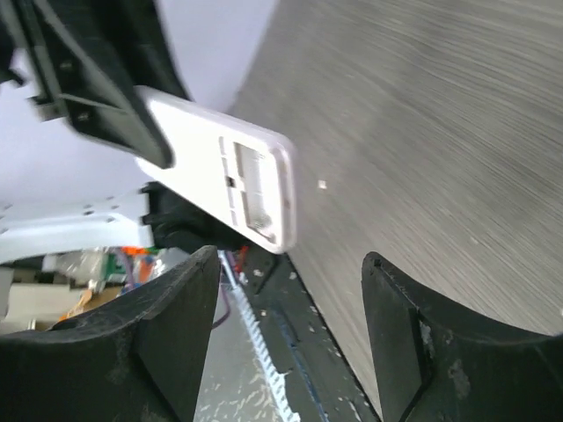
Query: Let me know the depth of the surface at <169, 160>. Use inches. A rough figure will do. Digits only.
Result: 8
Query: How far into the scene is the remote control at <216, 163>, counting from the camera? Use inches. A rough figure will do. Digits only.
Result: 7
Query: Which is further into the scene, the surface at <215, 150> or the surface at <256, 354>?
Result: surface at <256, 354>
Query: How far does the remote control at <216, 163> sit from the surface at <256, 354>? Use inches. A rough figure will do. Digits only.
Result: 16
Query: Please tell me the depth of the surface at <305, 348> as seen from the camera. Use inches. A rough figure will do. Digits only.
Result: 17
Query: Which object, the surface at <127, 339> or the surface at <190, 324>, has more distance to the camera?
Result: surface at <190, 324>
